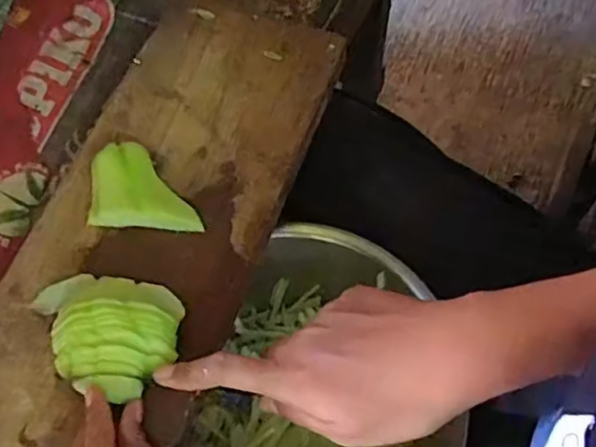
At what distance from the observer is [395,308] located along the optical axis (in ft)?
1.103

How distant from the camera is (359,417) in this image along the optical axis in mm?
316

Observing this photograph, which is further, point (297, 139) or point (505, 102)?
point (505, 102)

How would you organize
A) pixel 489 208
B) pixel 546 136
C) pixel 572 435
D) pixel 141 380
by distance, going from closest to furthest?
pixel 572 435 → pixel 141 380 → pixel 489 208 → pixel 546 136

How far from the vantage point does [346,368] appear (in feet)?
1.062

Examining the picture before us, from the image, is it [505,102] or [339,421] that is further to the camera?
[505,102]

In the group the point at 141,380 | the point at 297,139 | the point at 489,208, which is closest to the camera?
the point at 141,380

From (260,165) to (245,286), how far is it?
87 millimetres

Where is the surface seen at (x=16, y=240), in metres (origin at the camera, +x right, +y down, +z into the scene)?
(-0.207, 0.012, 0.467)

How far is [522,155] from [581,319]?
0.960 m

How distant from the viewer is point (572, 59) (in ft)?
4.298

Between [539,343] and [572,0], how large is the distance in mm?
1267

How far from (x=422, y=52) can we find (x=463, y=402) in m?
1.117

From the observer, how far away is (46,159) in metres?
0.487

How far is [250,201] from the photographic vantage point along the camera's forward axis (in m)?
0.438

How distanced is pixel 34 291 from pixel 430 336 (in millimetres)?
257

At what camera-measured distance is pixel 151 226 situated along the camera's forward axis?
1.391 feet

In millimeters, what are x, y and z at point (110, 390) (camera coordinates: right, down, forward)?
(-109, 97, 368)

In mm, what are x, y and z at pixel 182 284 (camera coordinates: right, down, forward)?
(-75, 40, 412)

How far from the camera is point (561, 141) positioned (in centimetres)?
120.8

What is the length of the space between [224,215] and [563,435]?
255 mm

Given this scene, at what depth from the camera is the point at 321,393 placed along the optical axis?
0.324 m

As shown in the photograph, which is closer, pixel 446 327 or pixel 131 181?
pixel 446 327
